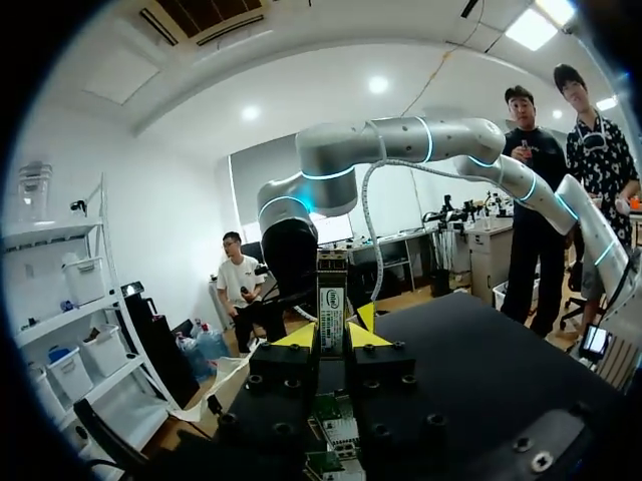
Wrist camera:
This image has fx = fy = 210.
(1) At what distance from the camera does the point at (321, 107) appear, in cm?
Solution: About 229.0 centimetres
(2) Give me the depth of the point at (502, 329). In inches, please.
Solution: About 13.7 inches
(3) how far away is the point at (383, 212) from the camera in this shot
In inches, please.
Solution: About 112.0 inches
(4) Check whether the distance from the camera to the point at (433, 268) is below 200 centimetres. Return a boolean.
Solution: False
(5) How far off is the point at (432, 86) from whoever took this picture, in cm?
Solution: About 184.3 centimetres
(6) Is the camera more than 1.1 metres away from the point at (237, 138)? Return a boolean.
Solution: True
